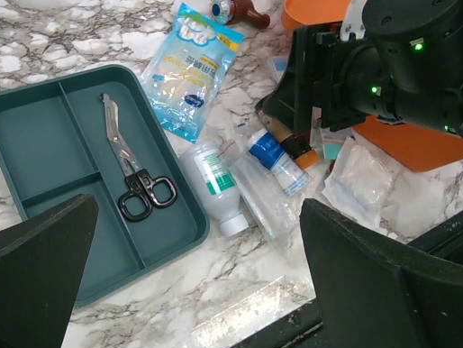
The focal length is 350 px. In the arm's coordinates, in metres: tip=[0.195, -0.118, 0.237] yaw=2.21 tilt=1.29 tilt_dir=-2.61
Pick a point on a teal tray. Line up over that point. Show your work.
Teal tray: at (46, 126)
Spot straight below the gripper: (130, 266)
Gap right in the image ≈ -0.098 m
Gap up in the image ≈ 0.136 m
Image right, in the arm's axes = (cos(yaw), sin(yaw)) = (cos(2.21), sin(2.21)) = (-0.597, 0.803)
Image up, in the arm's axes = (-sin(yaw), cos(yaw)) = (-0.803, -0.597)
Move = gap right × image right + gap up × image up = -0.098 × (-0.597, 0.803) + 0.136 × (-0.803, -0.597) = (-0.051, -0.160) m
Target = tip + move = (0.195, -0.118) + (-0.051, -0.160) = (0.144, -0.278) m
Distance to move = √((-0.051)² + (-0.160)²) = 0.168 m
Lined up to begin with (within 0.02 m)? 0.168 ≥ 0.02, so no
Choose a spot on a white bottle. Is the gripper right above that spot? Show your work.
White bottle: at (210, 177)
Spot straight below the gripper: (130, 266)
Gap right in the image ≈ 0.068 m
Gap up in the image ≈ 0.085 m
Image right, in the arm's axes = (cos(yaw), sin(yaw)) = (cos(2.21), sin(2.21)) = (-0.597, 0.803)
Image up, in the arm's axes = (-sin(yaw), cos(yaw)) = (-0.803, -0.597)
Move = gap right × image right + gap up × image up = 0.068 × (-0.597, 0.803) + 0.085 × (-0.803, -0.597) = (-0.109, 0.004) m
Target = tip + move = (0.195, -0.118) + (-0.109, 0.004) = (0.086, -0.114) m
Distance to move = √((-0.109)² + 0.004²) = 0.109 m
Lined up (within 0.02 m)? 0.109 ≥ 0.02, so no
